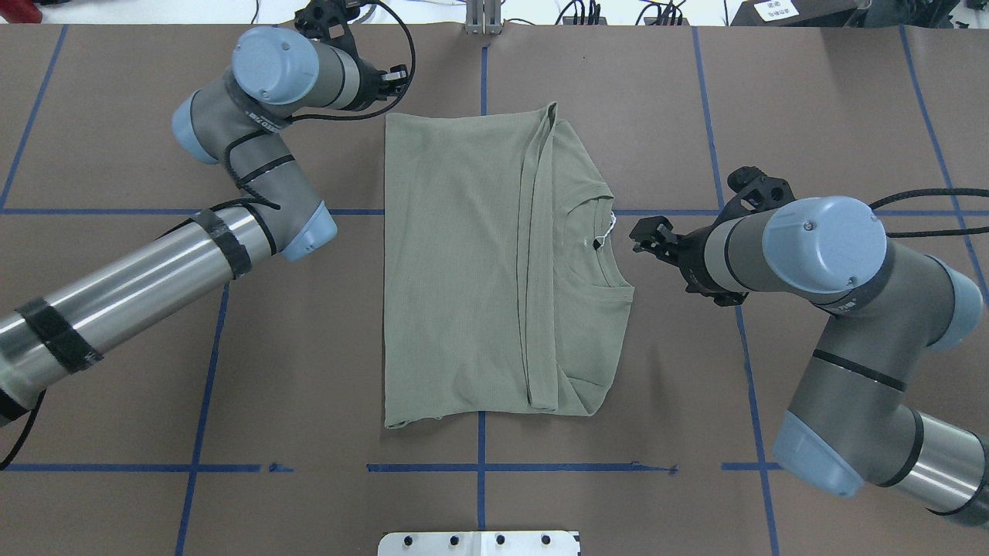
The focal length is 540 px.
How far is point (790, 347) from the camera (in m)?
0.824
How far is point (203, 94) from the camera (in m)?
0.603
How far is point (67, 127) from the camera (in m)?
0.942
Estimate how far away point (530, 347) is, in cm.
80.7
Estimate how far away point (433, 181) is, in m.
0.896
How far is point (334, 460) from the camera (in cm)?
76.0
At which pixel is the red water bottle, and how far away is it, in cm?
(14, 11), 112.1 cm
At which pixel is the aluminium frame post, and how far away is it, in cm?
(482, 17), 99.1 cm
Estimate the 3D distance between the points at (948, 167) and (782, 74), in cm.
32.1
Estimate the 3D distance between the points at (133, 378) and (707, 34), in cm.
114.7
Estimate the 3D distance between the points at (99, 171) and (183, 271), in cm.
53.7
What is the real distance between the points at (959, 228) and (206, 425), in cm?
122.4
